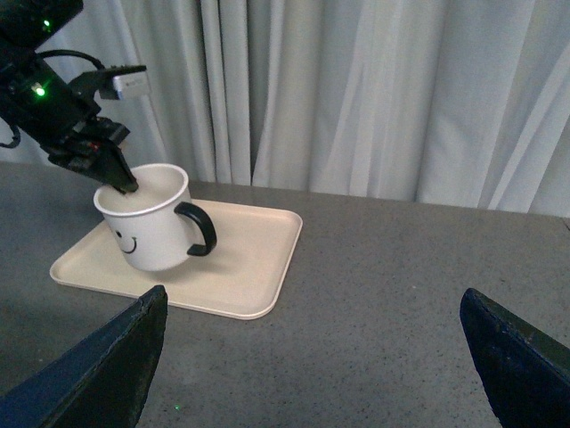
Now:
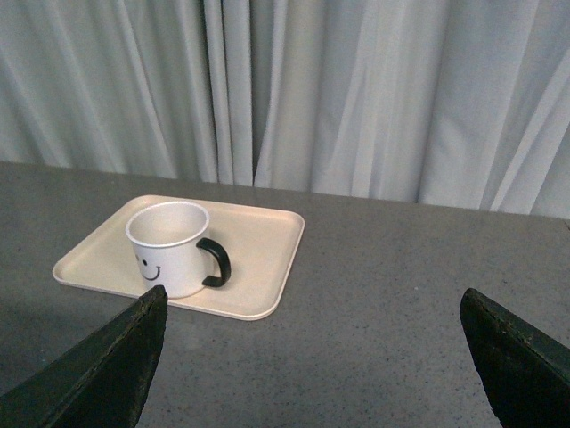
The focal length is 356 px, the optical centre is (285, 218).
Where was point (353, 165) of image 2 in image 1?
[350, 164]
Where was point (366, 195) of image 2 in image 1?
[364, 194]
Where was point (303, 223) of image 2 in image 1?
[300, 222]
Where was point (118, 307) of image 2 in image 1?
[116, 306]
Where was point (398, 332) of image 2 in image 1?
[395, 330]
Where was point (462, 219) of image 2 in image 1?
[460, 218]
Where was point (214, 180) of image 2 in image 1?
[212, 180]
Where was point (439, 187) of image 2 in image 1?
[437, 186]
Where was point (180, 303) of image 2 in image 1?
[177, 302]
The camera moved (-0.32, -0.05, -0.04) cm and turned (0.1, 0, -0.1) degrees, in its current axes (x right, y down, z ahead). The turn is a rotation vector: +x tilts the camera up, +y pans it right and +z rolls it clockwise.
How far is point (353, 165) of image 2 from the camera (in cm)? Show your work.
Match in image 1: (350, 164)
Lens distortion: small
With the camera's turn undone = (350, 164) rotated by (-0.1, 0, 0.1) degrees = (350, 165)
Parallax in x = 350 - 353 = -3 px, too small to triangulate
Depth by eye ~ 59.4 cm
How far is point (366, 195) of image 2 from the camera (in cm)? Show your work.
Match in image 1: (364, 194)
Lens distortion: small
With the camera's turn undone = (364, 194) rotated by (-0.1, 0, 0.1) degrees = (364, 195)
Parallax in x = 364 - 366 = -2 px, too small to triangulate
Depth by eye ~ 63.0 cm
